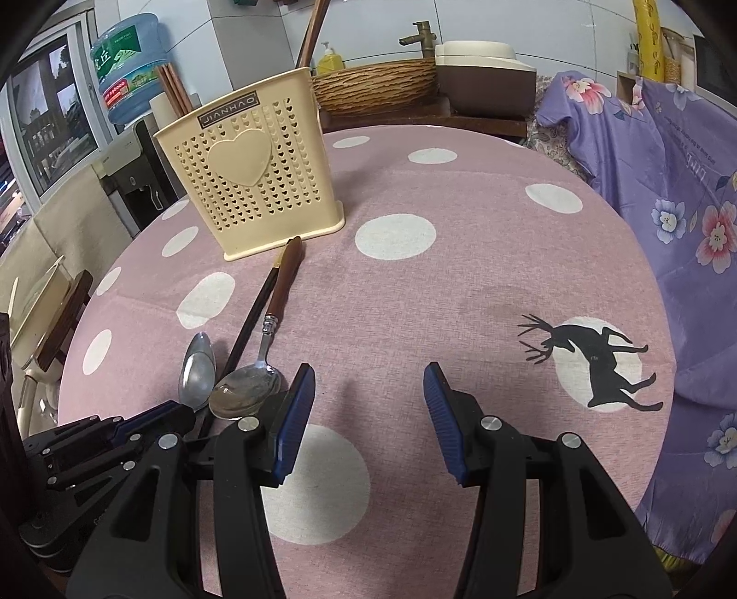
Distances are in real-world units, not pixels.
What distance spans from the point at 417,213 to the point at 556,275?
142 mm

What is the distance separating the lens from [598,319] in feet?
0.482

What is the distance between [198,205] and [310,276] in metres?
0.130

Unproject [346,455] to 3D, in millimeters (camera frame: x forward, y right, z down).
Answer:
(128, -12, 80)

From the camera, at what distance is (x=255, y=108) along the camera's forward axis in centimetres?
16.8

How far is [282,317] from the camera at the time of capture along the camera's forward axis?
0.659 feet

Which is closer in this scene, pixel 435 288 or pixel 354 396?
pixel 354 396

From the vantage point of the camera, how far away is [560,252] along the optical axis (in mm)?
194

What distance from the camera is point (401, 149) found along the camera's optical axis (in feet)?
1.315

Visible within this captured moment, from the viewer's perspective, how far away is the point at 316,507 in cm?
11.1

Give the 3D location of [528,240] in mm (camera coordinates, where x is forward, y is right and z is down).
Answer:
(211, 135, -48)

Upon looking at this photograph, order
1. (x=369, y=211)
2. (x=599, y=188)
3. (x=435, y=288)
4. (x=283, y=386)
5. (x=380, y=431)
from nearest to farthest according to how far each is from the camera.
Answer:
(x=380, y=431) → (x=283, y=386) → (x=435, y=288) → (x=369, y=211) → (x=599, y=188)

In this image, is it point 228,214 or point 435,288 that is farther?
point 228,214

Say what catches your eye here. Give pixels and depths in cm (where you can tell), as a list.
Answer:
- basket (372,87): 54.8 cm
- steel spoon (196,368): 15.8 cm
- chopstick (251,318): 20.2 cm
- pink dotted cloth (461,257): 21.0 cm
- wooden-handled spoon (248,390): 14.5 cm
- purple floral cloth (681,230)

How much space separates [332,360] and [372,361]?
0.082ft

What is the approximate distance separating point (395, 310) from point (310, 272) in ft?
0.271

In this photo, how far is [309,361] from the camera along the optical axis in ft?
0.562

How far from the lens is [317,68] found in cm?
79.7
